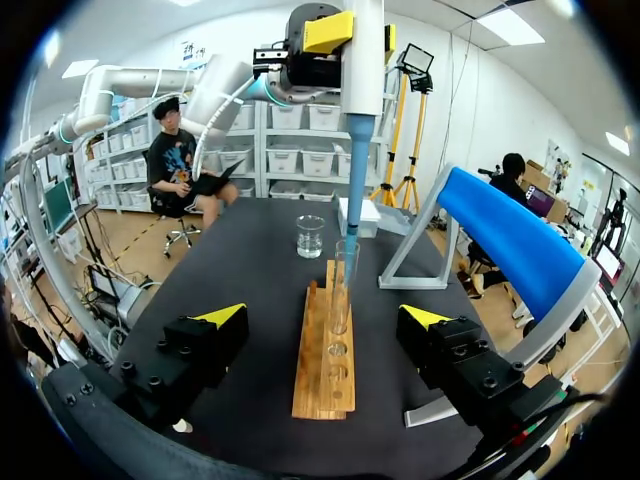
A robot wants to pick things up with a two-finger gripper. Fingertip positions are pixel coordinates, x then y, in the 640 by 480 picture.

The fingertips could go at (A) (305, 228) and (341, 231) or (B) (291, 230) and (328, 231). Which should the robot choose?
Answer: B

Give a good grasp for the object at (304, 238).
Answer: [[291, 233], [327, 234]]

